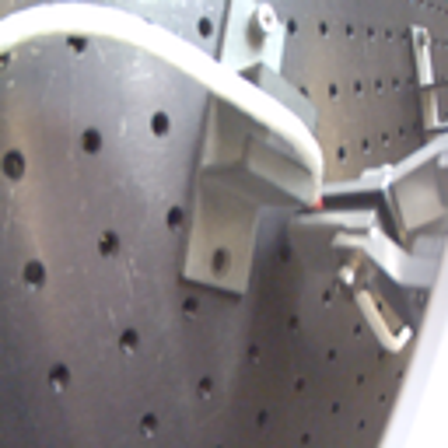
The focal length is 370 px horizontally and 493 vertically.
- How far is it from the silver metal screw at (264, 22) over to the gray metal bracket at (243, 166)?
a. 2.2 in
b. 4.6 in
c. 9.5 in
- a.
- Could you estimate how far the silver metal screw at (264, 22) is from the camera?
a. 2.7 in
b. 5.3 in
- b.
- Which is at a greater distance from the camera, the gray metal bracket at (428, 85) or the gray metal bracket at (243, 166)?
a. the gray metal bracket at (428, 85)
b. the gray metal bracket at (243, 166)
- a.
